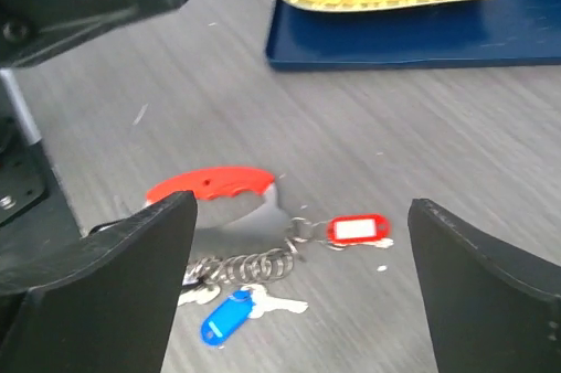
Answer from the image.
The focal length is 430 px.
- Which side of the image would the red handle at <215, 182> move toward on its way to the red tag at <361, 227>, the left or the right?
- Right.
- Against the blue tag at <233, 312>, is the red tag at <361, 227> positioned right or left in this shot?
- Right.
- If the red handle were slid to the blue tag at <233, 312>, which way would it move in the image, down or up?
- Down.
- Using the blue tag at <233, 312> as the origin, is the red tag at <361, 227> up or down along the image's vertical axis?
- Up.
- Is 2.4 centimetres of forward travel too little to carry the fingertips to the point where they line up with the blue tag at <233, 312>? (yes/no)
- Yes.
